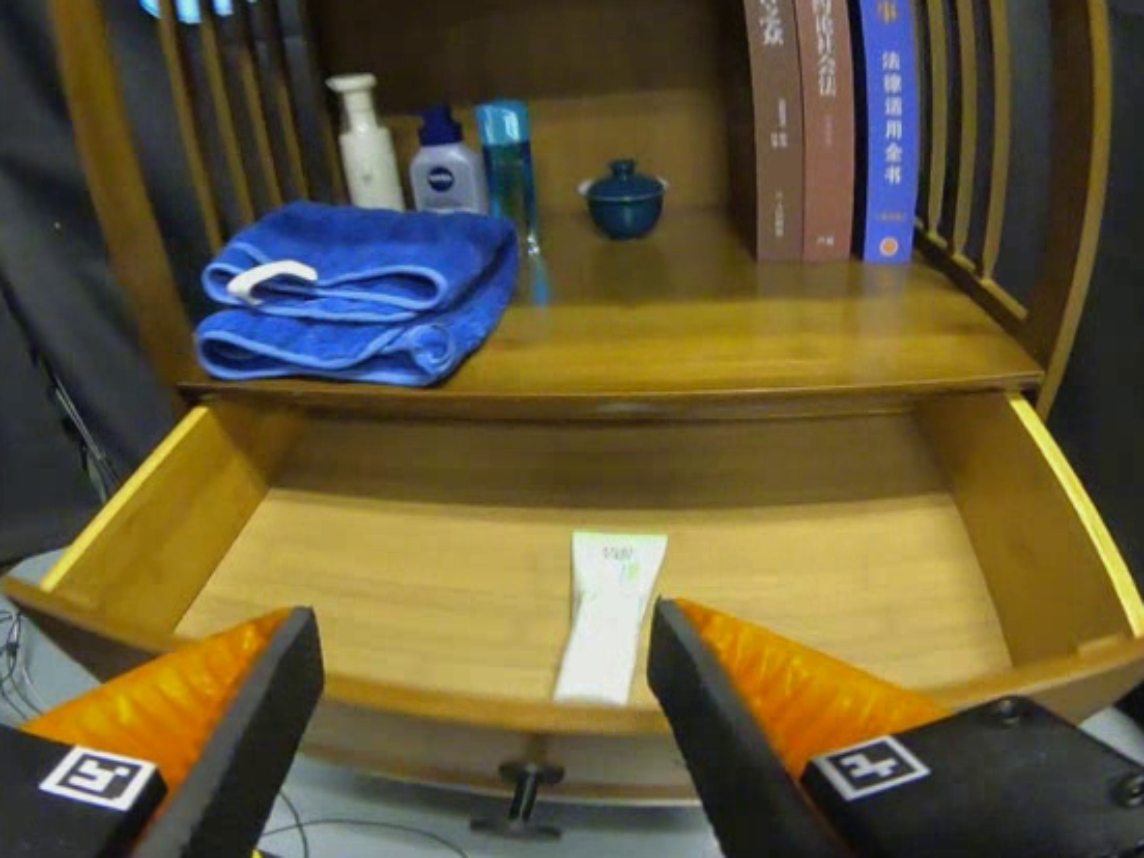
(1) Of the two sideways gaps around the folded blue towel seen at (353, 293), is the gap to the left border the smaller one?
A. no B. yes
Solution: B.
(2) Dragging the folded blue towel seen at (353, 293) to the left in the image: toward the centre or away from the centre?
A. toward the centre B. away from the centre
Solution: B.
